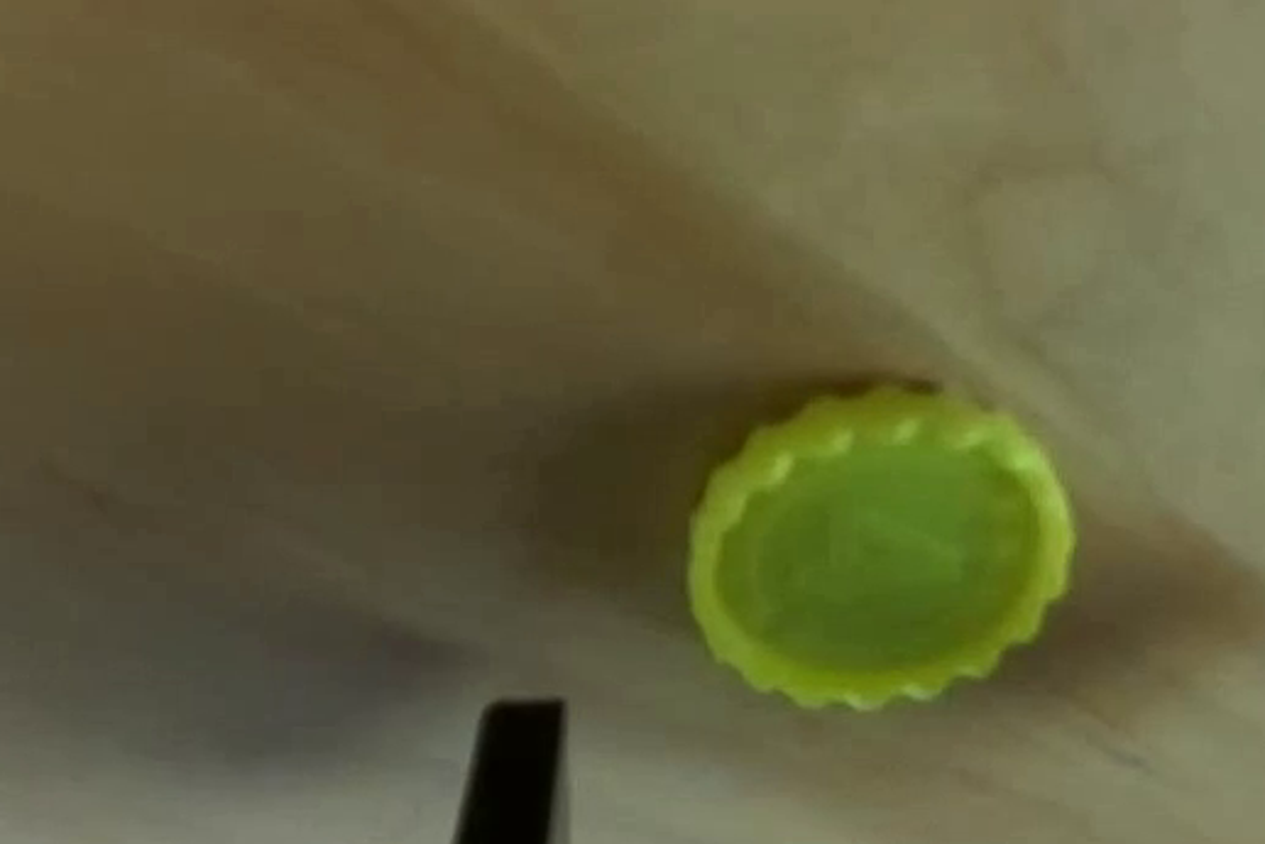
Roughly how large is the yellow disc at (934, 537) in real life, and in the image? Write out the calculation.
True span: about 3.3 cm
Opposite edges: (686, 582), (1073, 512)
Span in pixels = sqrt((1073 - 686)^2 + (582 - 512)^2) = 393 px
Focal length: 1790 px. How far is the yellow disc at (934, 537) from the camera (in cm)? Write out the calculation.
Depth = focal length * true span / span in pixels = 1790 * 3.3 / 393 = 15.0 cm
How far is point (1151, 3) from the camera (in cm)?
12.3
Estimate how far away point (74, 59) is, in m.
0.12
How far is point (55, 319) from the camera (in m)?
0.13
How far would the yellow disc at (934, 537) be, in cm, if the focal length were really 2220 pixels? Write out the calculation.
Depth = focal length * true span / span in pixels = 2220 * 3.3 / 393 = 18.6 cm
